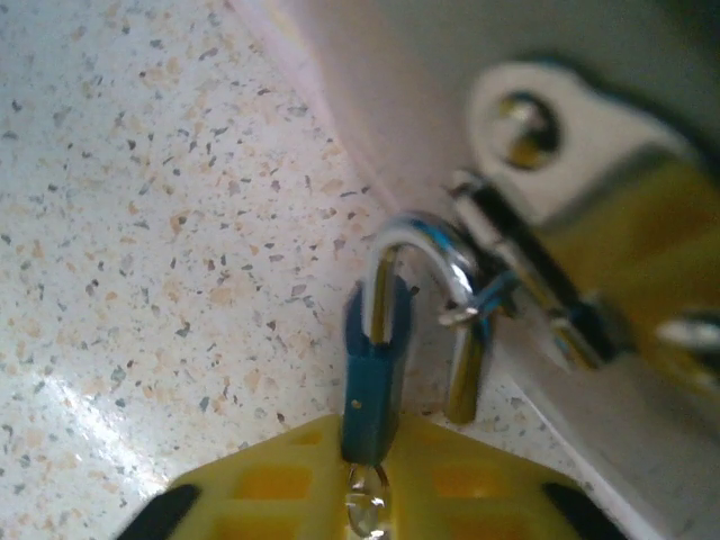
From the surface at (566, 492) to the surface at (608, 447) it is 39 mm.
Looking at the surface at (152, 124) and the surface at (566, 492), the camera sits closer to the surface at (566, 492).
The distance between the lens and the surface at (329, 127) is 106 mm.
